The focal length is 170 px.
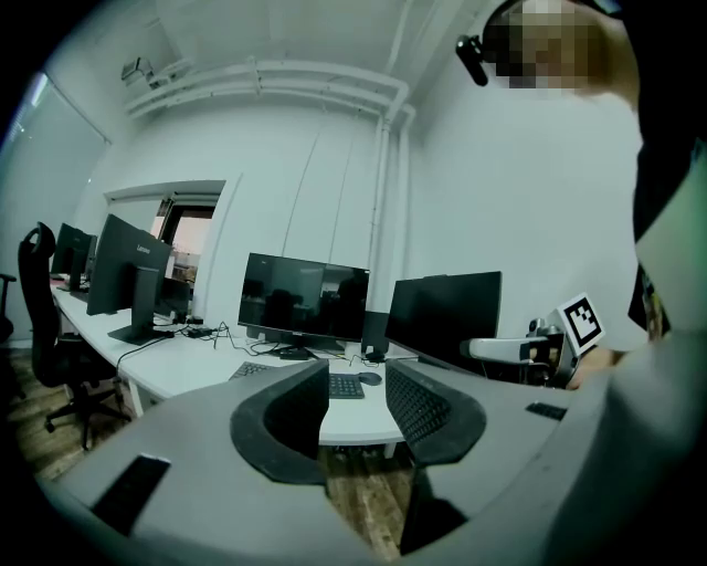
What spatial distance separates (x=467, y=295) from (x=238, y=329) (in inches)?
45.10

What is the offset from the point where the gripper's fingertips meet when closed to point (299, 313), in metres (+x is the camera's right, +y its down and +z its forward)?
(-0.278, 0.095, 0.653)

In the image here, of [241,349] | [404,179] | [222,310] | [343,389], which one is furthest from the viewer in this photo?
[404,179]

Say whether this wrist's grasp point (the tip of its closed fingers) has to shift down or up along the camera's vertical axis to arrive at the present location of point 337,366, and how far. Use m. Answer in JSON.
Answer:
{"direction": "down", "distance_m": 0.325}

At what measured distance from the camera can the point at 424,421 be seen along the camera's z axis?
2.76 inches

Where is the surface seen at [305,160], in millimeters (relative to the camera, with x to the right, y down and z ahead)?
(-397, -943, 1098)

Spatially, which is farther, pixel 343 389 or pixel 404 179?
pixel 404 179

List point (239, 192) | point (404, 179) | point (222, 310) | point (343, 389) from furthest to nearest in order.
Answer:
point (404, 179), point (239, 192), point (222, 310), point (343, 389)

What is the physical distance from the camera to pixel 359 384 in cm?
52.8

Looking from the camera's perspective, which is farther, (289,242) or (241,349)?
(289,242)

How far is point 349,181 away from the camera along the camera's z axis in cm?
115.2

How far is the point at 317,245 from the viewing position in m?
1.051

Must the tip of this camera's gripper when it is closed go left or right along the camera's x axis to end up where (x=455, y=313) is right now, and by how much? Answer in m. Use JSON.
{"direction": "right", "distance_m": 0.332}

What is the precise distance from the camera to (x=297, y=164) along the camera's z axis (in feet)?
3.556

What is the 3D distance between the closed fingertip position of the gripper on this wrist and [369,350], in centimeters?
86.3

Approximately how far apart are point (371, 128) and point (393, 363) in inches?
75.90

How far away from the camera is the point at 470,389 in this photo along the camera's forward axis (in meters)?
0.057

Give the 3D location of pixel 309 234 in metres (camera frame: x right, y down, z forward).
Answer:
(-0.307, -0.311, 1.049)

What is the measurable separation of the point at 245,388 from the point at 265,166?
149.1 cm

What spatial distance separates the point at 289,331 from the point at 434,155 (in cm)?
172.3

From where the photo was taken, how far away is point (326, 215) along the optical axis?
3.566 feet

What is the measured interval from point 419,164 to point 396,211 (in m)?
0.652

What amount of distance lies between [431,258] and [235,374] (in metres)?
1.215

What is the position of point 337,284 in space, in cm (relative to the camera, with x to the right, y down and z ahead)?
(-9.3, 1.2, 80.3)

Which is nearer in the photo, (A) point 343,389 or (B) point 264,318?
(A) point 343,389

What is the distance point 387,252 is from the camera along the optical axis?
1.129m

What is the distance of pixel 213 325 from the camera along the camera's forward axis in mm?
852
